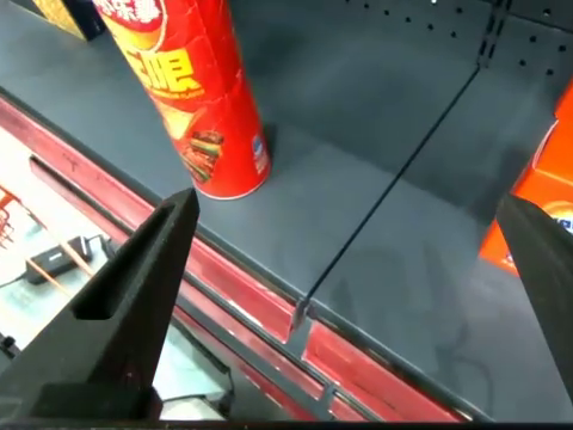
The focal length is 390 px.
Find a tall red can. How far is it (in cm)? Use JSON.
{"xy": [172, 34], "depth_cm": 19.6}
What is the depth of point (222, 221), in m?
0.31
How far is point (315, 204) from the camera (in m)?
0.32
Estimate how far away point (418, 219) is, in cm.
30.7
